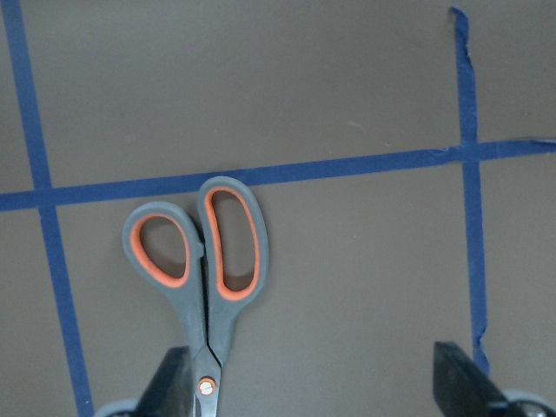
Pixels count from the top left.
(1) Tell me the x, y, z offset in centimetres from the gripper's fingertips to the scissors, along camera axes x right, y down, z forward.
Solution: (-5.3, -0.2, 6.8)
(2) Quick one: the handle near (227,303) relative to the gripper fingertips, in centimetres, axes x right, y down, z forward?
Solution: (-4.1, -0.6, 6.3)
